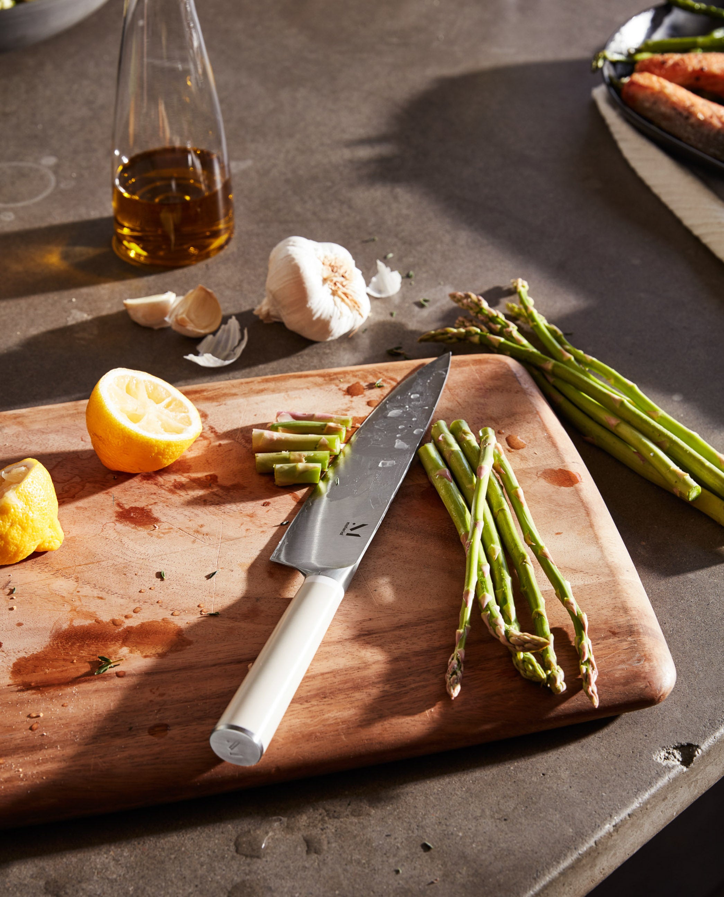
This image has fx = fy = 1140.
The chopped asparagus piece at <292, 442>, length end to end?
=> 5.3 cm
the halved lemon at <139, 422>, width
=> 6.5 cm
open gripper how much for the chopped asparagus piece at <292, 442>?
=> 1.0 cm
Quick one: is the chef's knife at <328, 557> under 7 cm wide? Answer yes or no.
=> Yes
